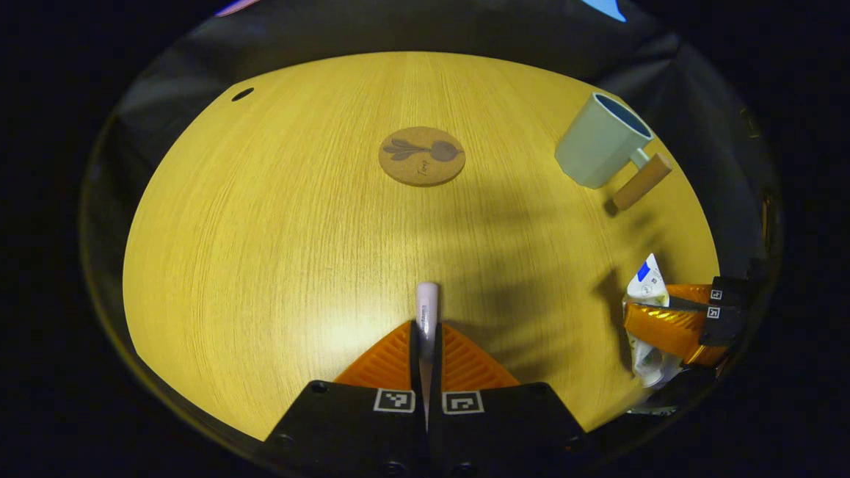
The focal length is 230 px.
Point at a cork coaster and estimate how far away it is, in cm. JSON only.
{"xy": [434, 160], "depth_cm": 21.4}
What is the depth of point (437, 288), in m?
0.171
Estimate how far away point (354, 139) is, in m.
0.222
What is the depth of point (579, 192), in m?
0.218
